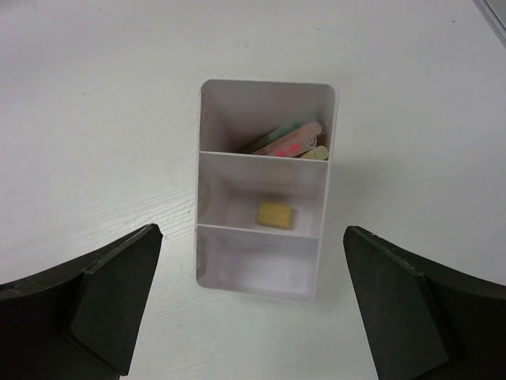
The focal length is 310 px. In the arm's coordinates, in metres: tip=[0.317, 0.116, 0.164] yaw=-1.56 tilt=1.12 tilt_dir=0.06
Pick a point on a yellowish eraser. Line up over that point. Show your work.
Yellowish eraser: pixel (273, 214)
Going straight down, the gripper lands at: (270, 252)
Offset right in the image ~ 0.003 m
Offset up in the image ~ 0.036 m
Image right, in the arm's axes = (cos(yaw), sin(yaw)) = (cos(-1.56), sin(-1.56)) = (0.011, -1.000)
Image up, in the arm's axes = (-sin(yaw), cos(yaw)) = (1.000, 0.011)
Move = offset right * image right + offset up * image up = 0.003 * (0.011, -1.000) + 0.036 * (1.000, 0.011) = (0.036, -0.003) m
New position = tip + move = (0.317, 0.116) + (0.036, -0.003) = (0.353, 0.113) m
Length of the move = sqrt(0.036**2 + (-0.003)**2) = 0.036 m
Lined up before moving (within 0.02 m)? 0.036 >= 0.02, so no
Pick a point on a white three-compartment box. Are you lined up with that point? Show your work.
White three-compartment box: pixel (245, 256)
Going straight down, the gripper lands at: (270, 252)
Offset right in the image ~ -0.025 m
Offset up in the image ~ -0.004 m
Image right, in the arm's axes = (cos(yaw), sin(yaw)) = (cos(-1.56), sin(-1.56)) = (0.011, -1.000)
Image up, in the arm's axes = (-sin(yaw), cos(yaw)) = (1.000, 0.011)
Move = offset right * image right + offset up * image up = -0.025 * (0.011, -1.000) + (-0.004) * (1.000, 0.011) = (-0.004, 0.025) m
New position = tip + move = (0.317, 0.116) + (-0.004, 0.025) = (0.313, 0.141) m
Length of the move = sqrt((-0.004)**2 + 0.025**2) = 0.025 m
Lined up (within 0.02 m)? 0.025 >= 0.02, so no
